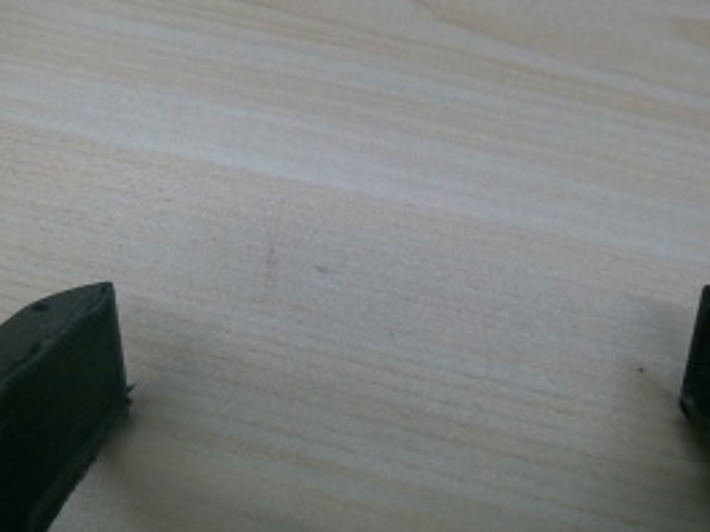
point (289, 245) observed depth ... 13.6 cm
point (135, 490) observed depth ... 9.2 cm
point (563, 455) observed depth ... 11.5 cm
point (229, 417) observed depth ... 11.8 cm
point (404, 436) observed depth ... 11.7 cm
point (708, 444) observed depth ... 9.6 cm
